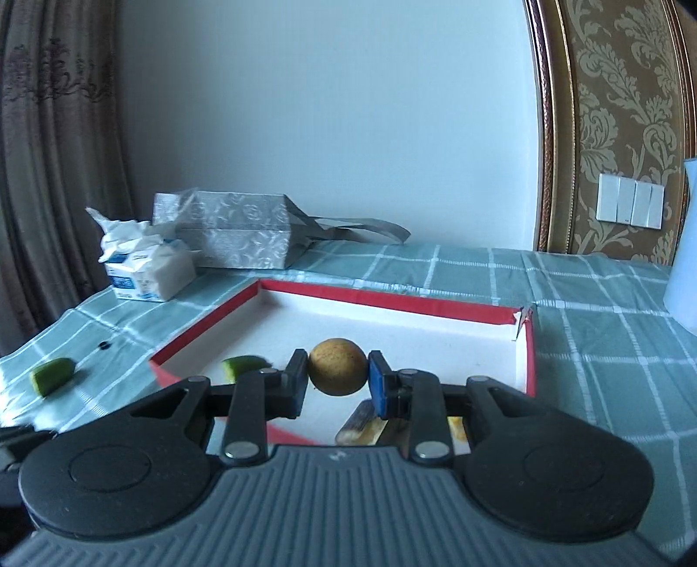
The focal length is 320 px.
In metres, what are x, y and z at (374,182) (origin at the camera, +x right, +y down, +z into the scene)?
(0.082, -0.215, 0.703)

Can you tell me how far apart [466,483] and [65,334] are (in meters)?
0.558

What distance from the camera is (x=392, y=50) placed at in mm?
556

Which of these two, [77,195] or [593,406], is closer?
[593,406]

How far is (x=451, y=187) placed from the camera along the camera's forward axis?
64.3 centimetres

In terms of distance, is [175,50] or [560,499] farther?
[175,50]

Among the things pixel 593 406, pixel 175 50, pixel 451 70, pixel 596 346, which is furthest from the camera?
pixel 175 50

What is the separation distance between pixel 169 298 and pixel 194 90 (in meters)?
0.663

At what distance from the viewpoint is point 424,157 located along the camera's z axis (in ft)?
2.090

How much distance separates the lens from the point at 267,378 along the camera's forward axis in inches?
3.61

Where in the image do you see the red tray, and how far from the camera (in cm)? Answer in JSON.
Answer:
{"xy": [392, 298], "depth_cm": 34.2}

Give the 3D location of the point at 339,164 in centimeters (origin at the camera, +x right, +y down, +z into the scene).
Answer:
(0.3, -26.1, 71.5)

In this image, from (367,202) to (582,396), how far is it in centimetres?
60.6

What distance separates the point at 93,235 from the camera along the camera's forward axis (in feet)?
2.664

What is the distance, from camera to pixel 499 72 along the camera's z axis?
496 mm

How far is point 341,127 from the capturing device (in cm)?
67.6

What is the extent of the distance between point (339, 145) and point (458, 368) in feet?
1.908

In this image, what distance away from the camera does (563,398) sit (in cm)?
21.3

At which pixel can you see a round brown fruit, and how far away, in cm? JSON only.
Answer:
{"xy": [338, 367], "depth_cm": 12.4}
